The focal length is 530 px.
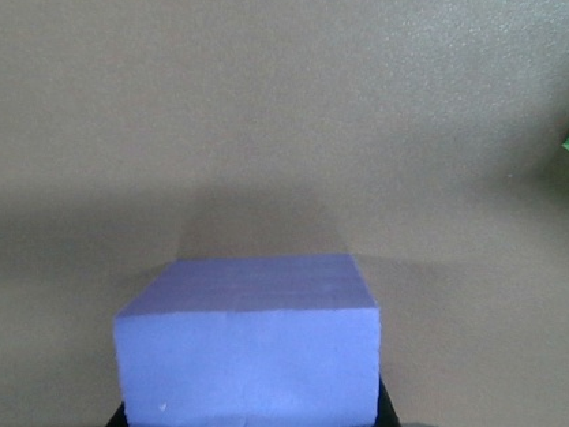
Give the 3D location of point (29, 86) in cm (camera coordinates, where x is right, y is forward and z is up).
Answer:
(-8.3, 17.2, 4.1)

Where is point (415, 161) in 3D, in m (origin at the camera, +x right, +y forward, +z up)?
(0.043, 0.171, 0.017)

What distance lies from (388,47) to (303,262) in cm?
7.3

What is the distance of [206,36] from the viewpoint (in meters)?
0.167

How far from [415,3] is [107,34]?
0.098 meters

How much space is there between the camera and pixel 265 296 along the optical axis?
0.415 feet

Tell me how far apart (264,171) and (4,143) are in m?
0.086

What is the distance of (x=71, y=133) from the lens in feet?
0.569

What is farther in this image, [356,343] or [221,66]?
[221,66]

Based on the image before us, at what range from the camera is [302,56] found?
0.547 feet

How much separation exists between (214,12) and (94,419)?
146 mm

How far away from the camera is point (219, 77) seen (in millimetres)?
169

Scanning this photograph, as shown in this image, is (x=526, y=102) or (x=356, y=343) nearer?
(x=356, y=343)

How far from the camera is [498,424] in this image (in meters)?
0.185

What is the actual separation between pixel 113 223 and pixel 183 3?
7.5 cm

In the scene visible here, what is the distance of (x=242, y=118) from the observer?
17.1 centimetres

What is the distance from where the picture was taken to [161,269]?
18.0cm

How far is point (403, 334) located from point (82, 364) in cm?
11.2

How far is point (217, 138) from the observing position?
0.564 ft

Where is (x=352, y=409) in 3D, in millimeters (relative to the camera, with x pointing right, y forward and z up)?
(15, 119, -44)
